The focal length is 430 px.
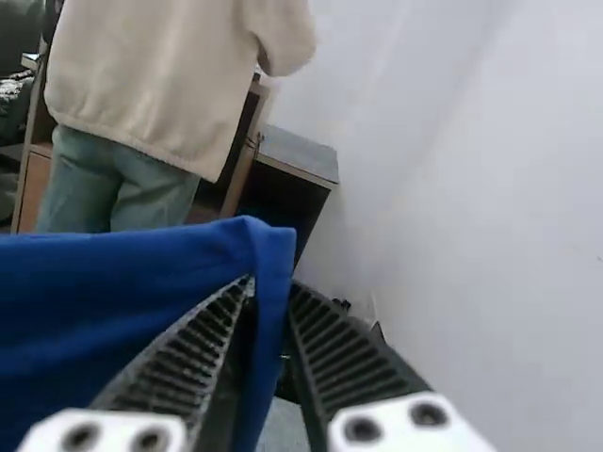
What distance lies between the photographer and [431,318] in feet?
3.519

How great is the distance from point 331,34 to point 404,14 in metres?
0.253

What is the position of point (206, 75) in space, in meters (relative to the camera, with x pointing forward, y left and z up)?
(0.745, 0.156, 0.252)

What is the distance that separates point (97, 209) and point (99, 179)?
0.222ft

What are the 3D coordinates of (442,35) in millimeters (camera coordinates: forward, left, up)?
(1361, -462, 587)

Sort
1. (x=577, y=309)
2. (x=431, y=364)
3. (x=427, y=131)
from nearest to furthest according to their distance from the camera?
(x=577, y=309), (x=431, y=364), (x=427, y=131)

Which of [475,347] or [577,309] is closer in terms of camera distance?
[577,309]

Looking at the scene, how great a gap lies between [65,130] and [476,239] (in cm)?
88.9

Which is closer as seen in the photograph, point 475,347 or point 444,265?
point 475,347

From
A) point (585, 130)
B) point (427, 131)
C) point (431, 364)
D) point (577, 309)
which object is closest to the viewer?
point (577, 309)

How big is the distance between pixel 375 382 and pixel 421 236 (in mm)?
1240

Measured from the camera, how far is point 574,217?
742mm

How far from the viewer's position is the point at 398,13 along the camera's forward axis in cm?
140.4

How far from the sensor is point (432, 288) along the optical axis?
111.4 cm

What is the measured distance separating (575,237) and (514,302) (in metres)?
0.165

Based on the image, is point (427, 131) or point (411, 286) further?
point (427, 131)

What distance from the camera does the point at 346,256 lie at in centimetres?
163.4

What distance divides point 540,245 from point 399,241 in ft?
2.102

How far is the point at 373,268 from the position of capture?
157.8cm

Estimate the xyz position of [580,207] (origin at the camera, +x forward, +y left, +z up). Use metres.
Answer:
(0.734, -0.486, 0.022)

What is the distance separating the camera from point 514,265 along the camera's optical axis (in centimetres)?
84.7

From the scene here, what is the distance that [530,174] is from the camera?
2.906 ft

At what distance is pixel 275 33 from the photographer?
0.739m
